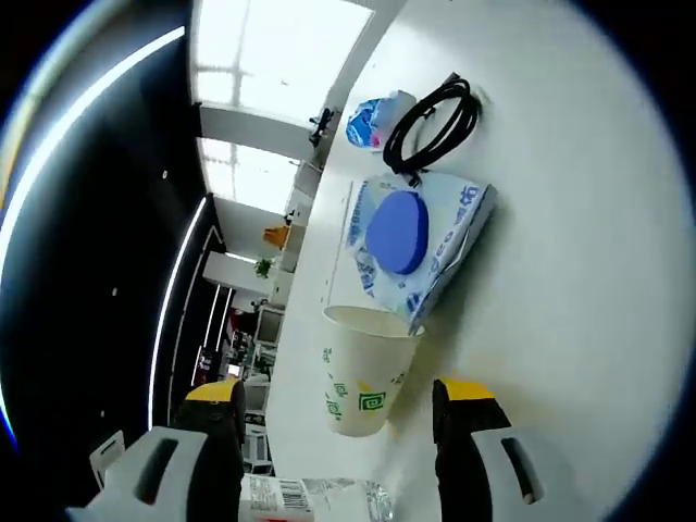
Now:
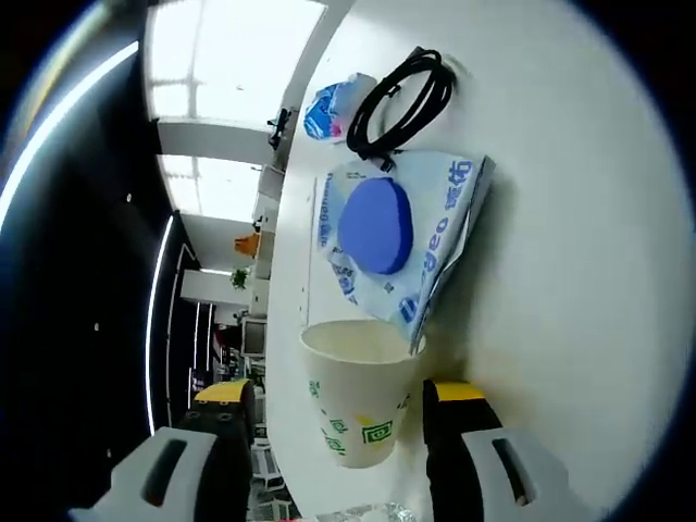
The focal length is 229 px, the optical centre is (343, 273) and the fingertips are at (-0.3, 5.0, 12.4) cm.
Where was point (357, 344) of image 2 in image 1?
[369, 323]
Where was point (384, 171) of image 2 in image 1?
[411, 186]
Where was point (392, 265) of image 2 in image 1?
[407, 267]
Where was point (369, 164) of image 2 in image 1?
[399, 178]
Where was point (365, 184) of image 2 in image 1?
[395, 195]
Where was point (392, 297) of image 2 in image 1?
[402, 292]
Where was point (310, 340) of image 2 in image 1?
[331, 314]
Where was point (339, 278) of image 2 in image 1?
[362, 275]
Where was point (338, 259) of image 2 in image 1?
[363, 258]
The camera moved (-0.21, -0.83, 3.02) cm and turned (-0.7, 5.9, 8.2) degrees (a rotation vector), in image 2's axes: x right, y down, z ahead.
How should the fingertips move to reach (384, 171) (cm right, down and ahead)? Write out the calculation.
Match in image 1: (411, 186)
Lens distortion: too large to triangulate
Depth ~ 16.0 cm
Right of the camera ~ 3.1 cm
Down from the camera ~ -7.7 cm
From the fingertips = (right, down, depth) - fingertips = (3.1, -7.7, 16.0) - (-0.3, 5.0, 12.4) = (3.4, -12.7, 3.6) cm
Between the fingers? no
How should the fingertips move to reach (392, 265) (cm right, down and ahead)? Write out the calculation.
Match in image 1: (407, 267)
Lens distortion: too large to triangulate
Depth ~ 15.0 cm
Right of the camera = (x - centre x) * depth / focal length = (392 - 343) * 15.0 / 229 = 3.2 cm
Down from the camera = (y - centre y) * depth / focal length = (265 - 273) * 15.0 / 229 = -0.5 cm
From the fingertips = (right, down, depth) - fingertips = (3.2, -0.5, 15.0) - (-0.3, 5.0, 12.4) = (3.5, -5.5, 2.6) cm
Between the fingers? no
